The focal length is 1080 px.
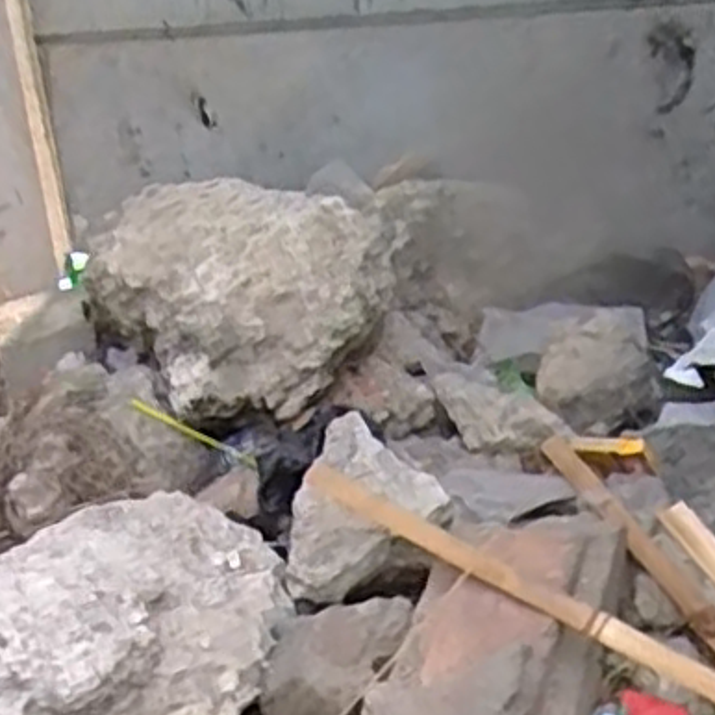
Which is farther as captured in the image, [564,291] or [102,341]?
[564,291]

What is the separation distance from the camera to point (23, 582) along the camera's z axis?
88.5cm

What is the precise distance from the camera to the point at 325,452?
111.8cm

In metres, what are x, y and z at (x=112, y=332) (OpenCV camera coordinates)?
(-0.310, -0.032, 1.353)

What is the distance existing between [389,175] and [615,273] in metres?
0.34

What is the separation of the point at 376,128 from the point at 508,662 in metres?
0.89

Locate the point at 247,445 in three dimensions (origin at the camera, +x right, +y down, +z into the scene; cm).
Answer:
(-12.6, 10.0, 122.6)

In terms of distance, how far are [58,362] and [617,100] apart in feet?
2.71

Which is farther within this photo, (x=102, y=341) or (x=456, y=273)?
(x=456, y=273)

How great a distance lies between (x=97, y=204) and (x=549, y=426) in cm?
80.5

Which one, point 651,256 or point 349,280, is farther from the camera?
point 651,256

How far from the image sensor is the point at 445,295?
1.55 metres

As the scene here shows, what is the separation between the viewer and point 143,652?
0.85 meters

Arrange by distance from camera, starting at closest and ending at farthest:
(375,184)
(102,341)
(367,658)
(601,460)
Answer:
(367,658) < (601,460) < (102,341) < (375,184)

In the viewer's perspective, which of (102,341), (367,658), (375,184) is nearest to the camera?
(367,658)

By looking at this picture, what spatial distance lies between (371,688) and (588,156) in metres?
0.90

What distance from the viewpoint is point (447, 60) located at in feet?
4.84

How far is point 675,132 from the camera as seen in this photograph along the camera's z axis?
4.900ft

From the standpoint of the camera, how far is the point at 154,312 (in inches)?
50.80

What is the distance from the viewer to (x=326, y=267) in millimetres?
1214

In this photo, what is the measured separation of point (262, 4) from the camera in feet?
4.81

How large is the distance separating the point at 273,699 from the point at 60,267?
93.5 centimetres

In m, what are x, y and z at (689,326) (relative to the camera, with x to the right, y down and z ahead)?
(0.441, -0.040, 1.480)
